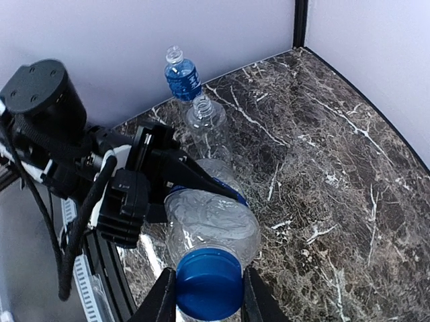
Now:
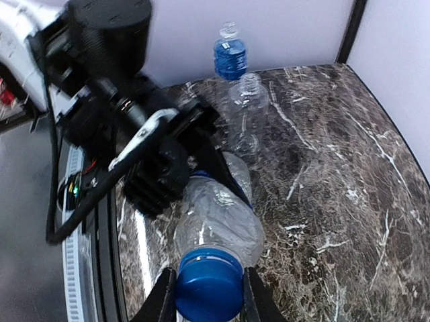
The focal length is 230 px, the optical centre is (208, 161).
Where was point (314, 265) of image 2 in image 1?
[307, 256]
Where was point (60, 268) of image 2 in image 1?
[81, 310]
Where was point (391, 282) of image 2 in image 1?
[388, 253]
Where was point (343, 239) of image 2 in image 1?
[331, 224]
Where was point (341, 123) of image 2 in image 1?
[308, 110]
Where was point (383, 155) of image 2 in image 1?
[357, 131]
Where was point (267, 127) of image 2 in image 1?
[236, 133]
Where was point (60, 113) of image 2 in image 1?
[42, 174]
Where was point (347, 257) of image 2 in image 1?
[338, 241]
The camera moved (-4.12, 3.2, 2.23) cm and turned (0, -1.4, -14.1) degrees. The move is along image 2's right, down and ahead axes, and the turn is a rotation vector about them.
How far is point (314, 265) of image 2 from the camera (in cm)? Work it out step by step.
Same point in image 1: (307, 256)
Lens distortion: too large to triangulate
Depth ≈ 33.8 cm
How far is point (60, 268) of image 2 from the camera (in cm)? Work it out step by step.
Same point in image 1: (81, 310)
Lens distortion: too large to triangulate
Depth ≈ 35.1 cm
